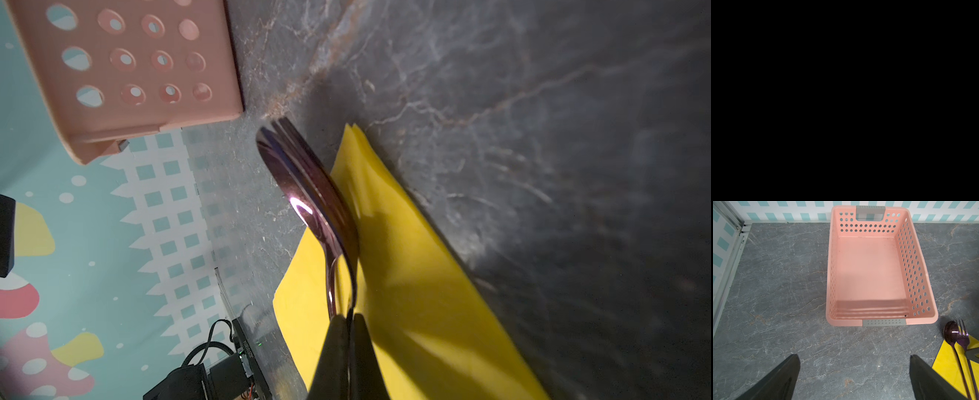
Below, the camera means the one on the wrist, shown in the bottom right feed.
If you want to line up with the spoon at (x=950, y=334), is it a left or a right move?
right
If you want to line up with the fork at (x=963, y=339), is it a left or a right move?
right
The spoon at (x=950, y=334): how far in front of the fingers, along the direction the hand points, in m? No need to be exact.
~0.14 m
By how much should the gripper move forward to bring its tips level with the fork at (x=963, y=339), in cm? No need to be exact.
~13 cm
